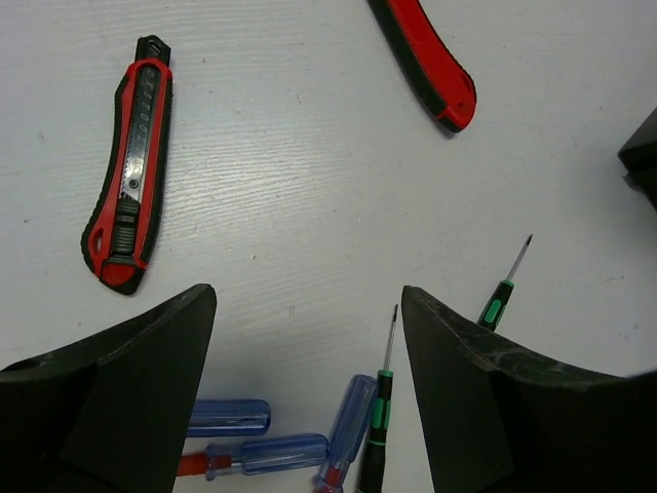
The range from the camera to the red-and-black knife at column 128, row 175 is 24.2 cm.
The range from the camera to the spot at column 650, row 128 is 36.6 cm.
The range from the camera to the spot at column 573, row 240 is 35.6 cm.
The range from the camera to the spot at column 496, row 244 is 33.2 cm.
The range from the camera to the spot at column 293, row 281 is 28.4 cm.
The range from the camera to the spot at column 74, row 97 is 24.9 cm.
